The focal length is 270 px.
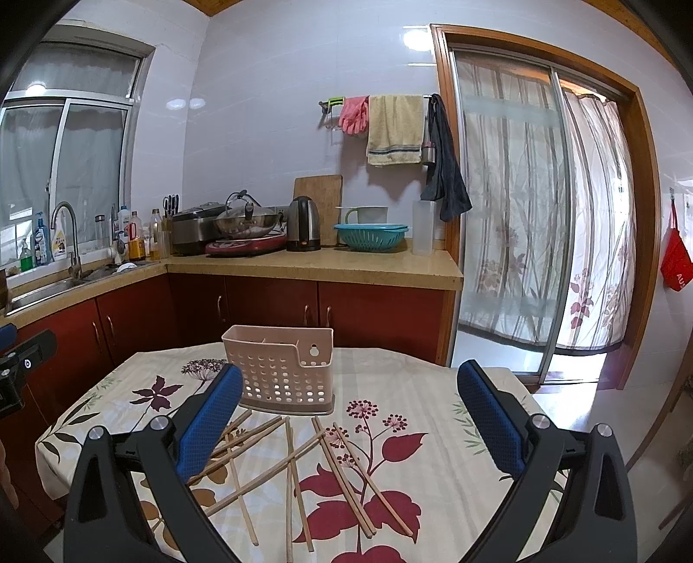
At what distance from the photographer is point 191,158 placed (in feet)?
4.712

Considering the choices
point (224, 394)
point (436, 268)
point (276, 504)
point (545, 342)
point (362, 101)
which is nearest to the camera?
point (224, 394)

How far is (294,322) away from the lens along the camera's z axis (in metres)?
0.837

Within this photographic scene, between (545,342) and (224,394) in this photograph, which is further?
(545,342)

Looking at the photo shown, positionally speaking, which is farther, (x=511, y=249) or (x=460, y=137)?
(x=511, y=249)

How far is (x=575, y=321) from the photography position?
1.145 meters

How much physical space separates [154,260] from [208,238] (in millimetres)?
303

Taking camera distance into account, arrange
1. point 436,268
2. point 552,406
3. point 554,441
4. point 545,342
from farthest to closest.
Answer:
1. point 545,342
2. point 552,406
3. point 436,268
4. point 554,441

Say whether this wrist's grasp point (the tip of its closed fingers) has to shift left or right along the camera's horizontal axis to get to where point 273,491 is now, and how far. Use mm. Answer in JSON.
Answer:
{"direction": "left", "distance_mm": 102}

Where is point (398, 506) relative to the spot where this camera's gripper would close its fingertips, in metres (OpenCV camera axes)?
(0.061, 0.234, 0.121)

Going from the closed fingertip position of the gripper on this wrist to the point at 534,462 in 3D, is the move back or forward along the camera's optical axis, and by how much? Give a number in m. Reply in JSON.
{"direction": "back", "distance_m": 0.081}

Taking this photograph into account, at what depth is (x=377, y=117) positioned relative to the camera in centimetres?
100.7

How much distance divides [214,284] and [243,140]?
3.187 ft

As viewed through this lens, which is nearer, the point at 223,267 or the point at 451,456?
the point at 451,456

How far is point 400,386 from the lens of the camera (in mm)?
516

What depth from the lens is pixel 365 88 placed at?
1052 millimetres

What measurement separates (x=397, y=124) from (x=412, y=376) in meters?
1.026

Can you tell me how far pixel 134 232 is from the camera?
1.058 m

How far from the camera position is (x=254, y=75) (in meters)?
1.167

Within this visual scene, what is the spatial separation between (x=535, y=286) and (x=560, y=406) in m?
0.751

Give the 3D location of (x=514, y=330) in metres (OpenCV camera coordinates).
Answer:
(0.964, 0.223, 1.322)

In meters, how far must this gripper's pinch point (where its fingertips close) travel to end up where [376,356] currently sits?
0.561

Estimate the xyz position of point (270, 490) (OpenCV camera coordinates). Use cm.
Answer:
(-10.6, 26.6, 27.2)

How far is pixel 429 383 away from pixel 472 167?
1.203 m

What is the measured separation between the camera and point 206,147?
1.384 m

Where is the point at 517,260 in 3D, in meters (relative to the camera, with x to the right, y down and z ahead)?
(0.920, -0.169, 1.234)

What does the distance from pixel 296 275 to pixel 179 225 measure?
30.48 inches
